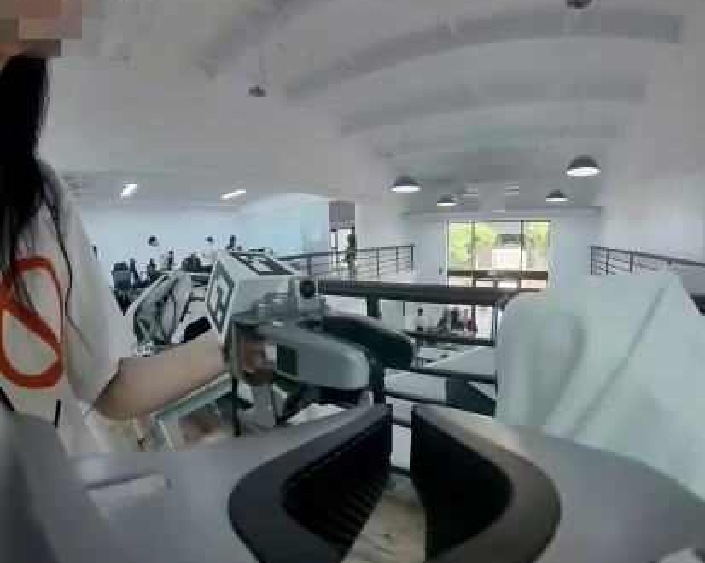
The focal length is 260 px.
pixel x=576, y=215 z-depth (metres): 5.4
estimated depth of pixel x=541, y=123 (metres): 3.5
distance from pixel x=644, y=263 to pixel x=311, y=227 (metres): 7.8
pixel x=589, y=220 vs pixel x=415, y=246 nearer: pixel x=589, y=220
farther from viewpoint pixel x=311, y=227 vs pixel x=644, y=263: pixel x=311, y=227
